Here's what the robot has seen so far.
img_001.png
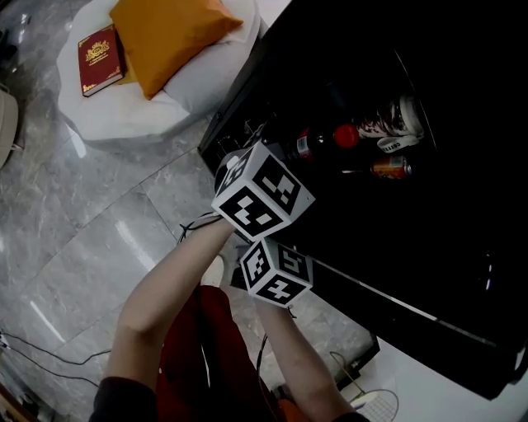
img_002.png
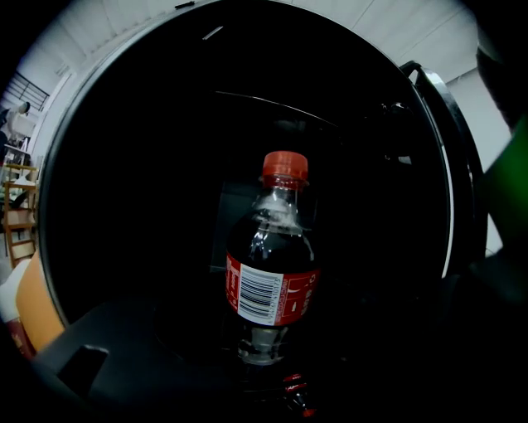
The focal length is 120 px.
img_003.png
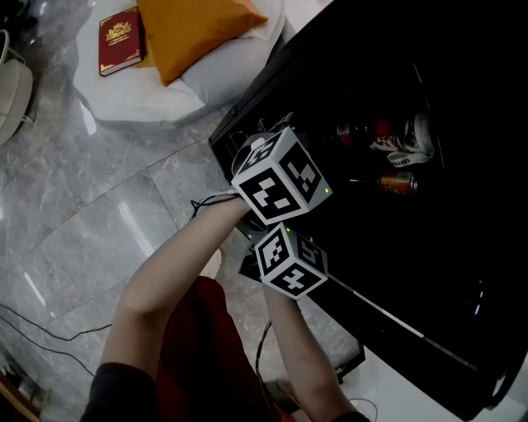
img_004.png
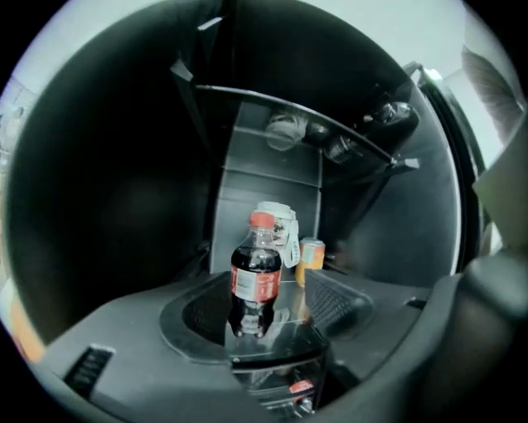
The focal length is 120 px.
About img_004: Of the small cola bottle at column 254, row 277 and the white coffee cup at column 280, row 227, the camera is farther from the white coffee cup.
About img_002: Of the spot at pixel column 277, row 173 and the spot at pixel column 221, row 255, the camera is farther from the spot at pixel column 221, row 255.
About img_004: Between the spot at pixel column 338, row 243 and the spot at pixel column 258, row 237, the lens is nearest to the spot at pixel column 258, row 237.
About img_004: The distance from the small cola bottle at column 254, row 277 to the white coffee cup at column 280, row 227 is 0.138 meters.
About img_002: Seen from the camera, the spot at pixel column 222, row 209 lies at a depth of 0.314 meters.
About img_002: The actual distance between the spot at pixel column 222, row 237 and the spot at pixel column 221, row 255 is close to 0.051 meters.
